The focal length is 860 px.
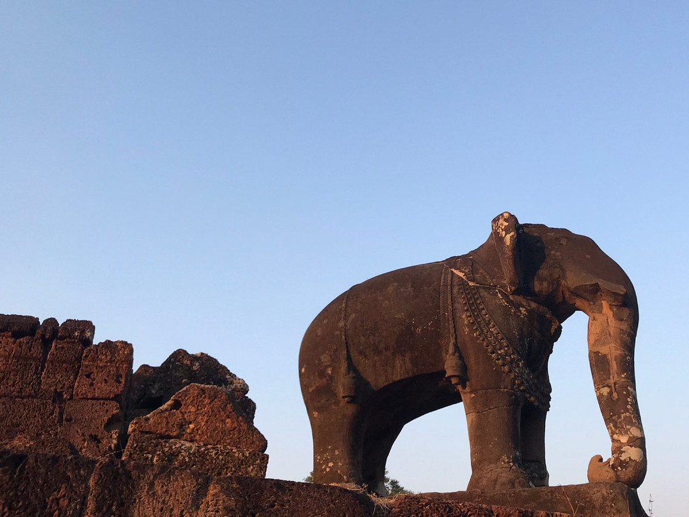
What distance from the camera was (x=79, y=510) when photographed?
4035 mm

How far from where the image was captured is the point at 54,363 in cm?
559

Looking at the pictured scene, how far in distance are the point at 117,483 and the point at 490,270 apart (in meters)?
4.64

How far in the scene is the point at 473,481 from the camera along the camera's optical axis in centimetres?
706

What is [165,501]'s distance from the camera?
165 inches

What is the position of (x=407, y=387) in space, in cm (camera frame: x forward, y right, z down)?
(783, 58, 118)

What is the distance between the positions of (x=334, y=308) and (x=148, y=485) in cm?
423

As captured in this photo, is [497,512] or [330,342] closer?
[497,512]

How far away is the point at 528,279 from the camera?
25.8 ft

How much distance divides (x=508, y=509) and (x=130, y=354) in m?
2.58

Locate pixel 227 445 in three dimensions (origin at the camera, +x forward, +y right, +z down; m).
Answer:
(5.18, -0.71, 1.13)

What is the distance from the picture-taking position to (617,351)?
7442mm

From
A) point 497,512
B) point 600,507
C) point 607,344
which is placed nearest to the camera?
point 497,512

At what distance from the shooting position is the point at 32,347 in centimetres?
561

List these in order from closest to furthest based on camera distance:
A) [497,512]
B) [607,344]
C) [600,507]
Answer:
[497,512] → [600,507] → [607,344]

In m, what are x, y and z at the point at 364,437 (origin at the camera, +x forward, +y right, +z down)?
(8.19, 0.20, 1.71)

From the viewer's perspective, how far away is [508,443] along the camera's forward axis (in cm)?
707

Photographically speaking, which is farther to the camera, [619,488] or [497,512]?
[619,488]

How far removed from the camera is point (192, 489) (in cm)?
428

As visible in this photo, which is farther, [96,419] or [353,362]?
[353,362]

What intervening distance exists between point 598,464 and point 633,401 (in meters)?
0.73

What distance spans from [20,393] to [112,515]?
1700 mm

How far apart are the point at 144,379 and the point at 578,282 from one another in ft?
12.9
